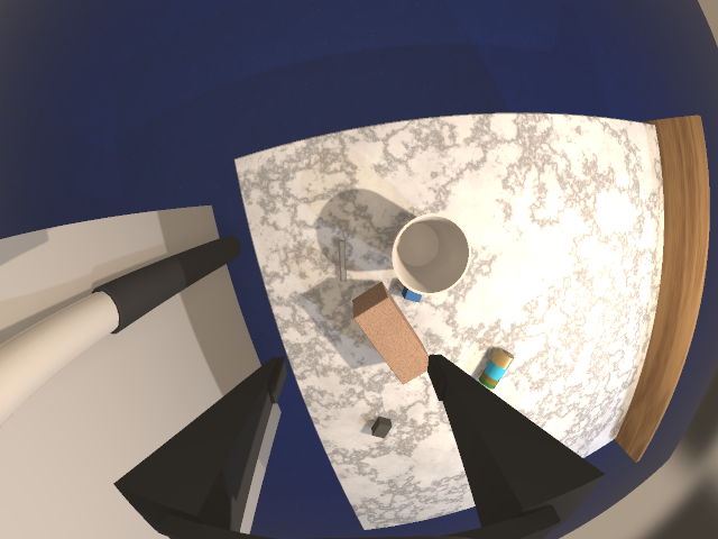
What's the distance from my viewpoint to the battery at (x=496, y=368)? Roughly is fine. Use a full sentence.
From the lens, the battery at (x=496, y=368) is about 401 mm away.

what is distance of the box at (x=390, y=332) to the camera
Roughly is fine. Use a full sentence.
The box at (x=390, y=332) lies at roughly 338 mm from the camera.

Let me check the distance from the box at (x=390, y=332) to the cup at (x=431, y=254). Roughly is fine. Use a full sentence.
From the box at (x=390, y=332) to the cup at (x=431, y=254) it is 119 mm.

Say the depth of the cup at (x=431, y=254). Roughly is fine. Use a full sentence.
From the lens, the cup at (x=431, y=254) is about 378 mm away.

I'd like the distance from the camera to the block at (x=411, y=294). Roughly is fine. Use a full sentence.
The block at (x=411, y=294) appears at a camera distance of 372 mm.

